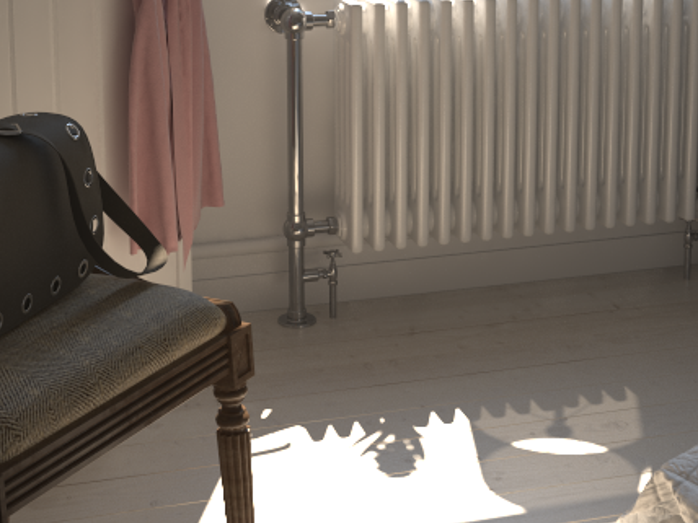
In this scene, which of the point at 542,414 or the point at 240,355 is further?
the point at 542,414

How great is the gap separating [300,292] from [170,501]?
0.77m

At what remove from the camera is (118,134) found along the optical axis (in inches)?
97.9

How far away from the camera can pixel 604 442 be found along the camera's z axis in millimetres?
2545

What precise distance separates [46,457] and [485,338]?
1507 millimetres

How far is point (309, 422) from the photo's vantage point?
262 centimetres

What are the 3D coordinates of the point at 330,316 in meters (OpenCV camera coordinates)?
(-0.04, 0.11, 3.08)

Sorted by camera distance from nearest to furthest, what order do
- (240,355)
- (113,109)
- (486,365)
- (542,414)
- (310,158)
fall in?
(240,355) < (113,109) < (542,414) < (486,365) < (310,158)

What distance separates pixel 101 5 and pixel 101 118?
0.19 meters

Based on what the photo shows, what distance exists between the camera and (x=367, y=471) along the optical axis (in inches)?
96.4

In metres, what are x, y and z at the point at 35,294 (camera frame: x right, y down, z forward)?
(-0.37, 0.04, 1.74)

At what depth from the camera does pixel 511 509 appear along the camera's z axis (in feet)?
7.65

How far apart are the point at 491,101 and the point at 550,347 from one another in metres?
0.51

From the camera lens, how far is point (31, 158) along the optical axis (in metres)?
1.71

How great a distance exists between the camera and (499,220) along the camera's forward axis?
3.08m

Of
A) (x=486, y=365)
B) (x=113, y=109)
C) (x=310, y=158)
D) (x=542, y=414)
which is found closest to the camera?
(x=113, y=109)

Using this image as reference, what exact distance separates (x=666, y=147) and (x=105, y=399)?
1.78m

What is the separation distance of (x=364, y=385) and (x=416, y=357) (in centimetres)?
17

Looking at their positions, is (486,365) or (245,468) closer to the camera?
(245,468)

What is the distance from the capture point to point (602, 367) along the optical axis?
2.84 m

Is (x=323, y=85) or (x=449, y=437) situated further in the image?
(x=323, y=85)

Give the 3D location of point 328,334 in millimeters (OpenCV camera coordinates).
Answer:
(-42, 145, 3000)

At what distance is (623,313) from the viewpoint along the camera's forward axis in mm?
3106
